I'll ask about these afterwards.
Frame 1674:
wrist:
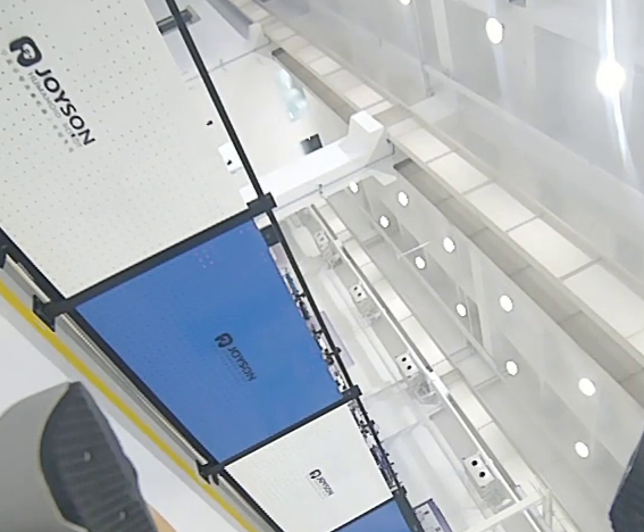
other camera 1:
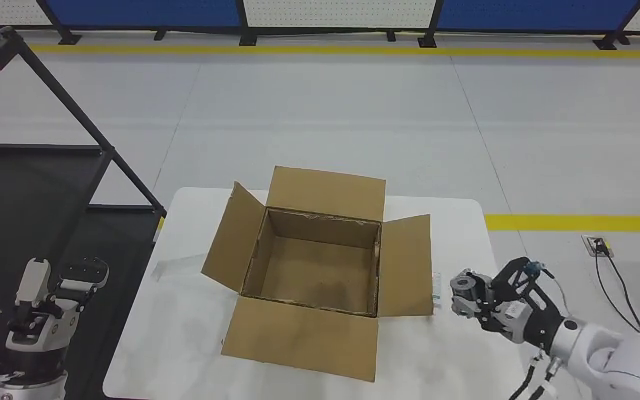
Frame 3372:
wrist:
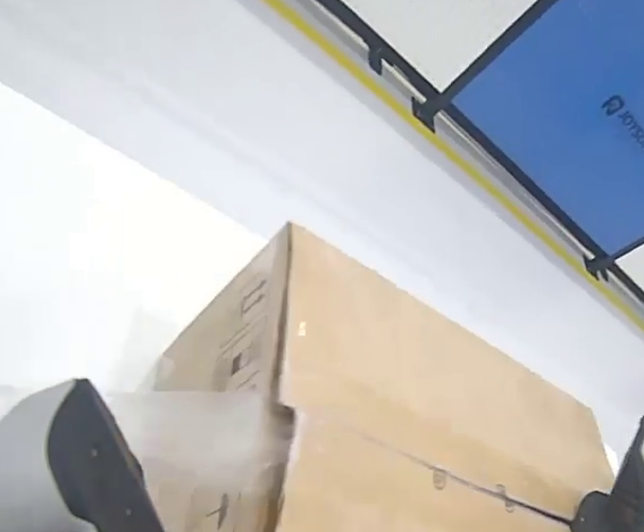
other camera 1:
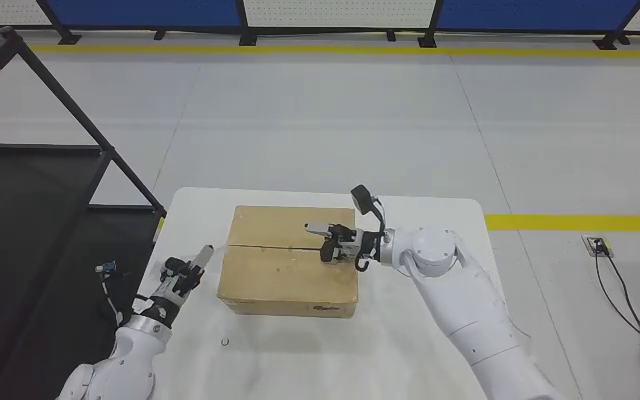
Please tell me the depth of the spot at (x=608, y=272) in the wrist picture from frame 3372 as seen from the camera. Roughly 11.2 feet.
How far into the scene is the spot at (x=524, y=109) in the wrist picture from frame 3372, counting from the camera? Approximately 8.7 feet.
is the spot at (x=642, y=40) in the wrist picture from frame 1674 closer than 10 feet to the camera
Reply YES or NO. NO
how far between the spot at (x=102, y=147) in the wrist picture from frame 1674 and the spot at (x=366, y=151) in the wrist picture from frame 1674 My estimate is 18.8 feet.
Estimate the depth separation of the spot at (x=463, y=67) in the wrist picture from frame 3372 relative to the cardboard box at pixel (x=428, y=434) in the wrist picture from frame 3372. Roughly 7.2 feet farther from the camera.
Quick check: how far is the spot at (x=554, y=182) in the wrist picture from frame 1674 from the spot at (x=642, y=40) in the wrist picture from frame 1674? Straight line: 5.9 feet.
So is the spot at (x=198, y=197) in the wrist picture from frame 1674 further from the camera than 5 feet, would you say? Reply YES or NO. YES
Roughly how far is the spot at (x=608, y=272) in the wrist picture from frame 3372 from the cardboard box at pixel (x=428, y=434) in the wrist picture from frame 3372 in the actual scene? Close to 11.8 feet.
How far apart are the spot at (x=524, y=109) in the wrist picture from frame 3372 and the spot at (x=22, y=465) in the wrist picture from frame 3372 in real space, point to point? About 9.3 feet.
